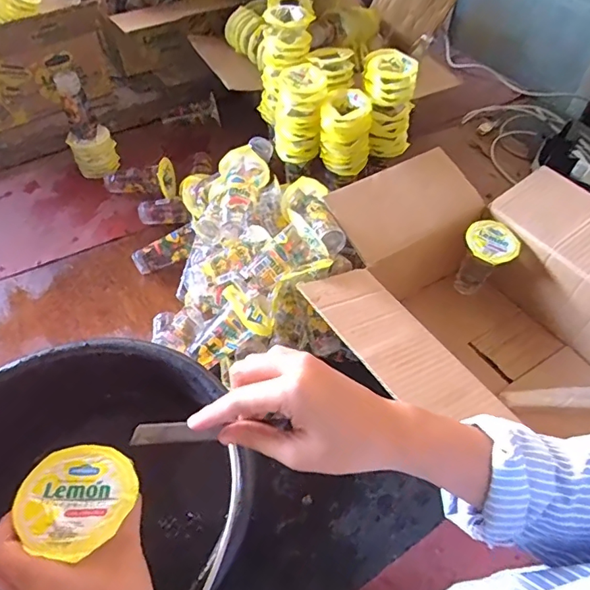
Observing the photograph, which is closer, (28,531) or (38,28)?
(28,531)

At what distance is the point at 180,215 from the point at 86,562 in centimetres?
64.5

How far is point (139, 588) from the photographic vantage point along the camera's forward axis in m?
0.304

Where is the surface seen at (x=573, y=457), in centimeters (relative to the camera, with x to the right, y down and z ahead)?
(19.1, 11.1, 32.6)

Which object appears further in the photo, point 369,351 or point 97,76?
point 97,76

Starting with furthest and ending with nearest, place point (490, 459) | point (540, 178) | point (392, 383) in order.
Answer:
1. point (540, 178)
2. point (392, 383)
3. point (490, 459)

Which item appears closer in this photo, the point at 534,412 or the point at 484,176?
the point at 534,412

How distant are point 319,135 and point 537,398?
0.508 m

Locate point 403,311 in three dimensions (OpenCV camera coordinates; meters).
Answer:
(0.137, 0.020, 0.600)

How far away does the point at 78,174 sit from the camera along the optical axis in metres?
0.943

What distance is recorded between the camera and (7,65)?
2.939 ft

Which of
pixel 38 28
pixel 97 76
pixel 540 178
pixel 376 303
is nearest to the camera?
pixel 376 303

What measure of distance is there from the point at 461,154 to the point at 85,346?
2.851ft

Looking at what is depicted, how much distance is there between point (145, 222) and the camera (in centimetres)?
86.0

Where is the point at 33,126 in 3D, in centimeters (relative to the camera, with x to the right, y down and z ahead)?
(-54.2, -34.9, 98.4)

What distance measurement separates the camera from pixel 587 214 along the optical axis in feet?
2.288

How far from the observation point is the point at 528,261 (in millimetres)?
714

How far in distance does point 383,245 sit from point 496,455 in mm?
400

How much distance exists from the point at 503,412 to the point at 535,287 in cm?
29.7

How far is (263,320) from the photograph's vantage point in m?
0.607

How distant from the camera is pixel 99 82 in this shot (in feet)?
3.467

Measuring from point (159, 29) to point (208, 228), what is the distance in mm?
660

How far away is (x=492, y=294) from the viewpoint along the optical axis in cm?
77.4
